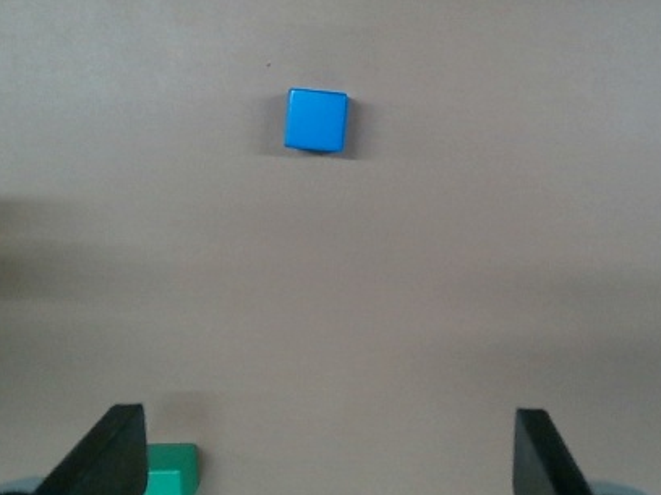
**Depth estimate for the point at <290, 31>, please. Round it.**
22 inches.

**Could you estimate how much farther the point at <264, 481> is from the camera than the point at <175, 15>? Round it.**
3 inches.

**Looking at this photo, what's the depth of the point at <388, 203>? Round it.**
23 inches.

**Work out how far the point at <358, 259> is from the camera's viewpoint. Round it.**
24 inches.

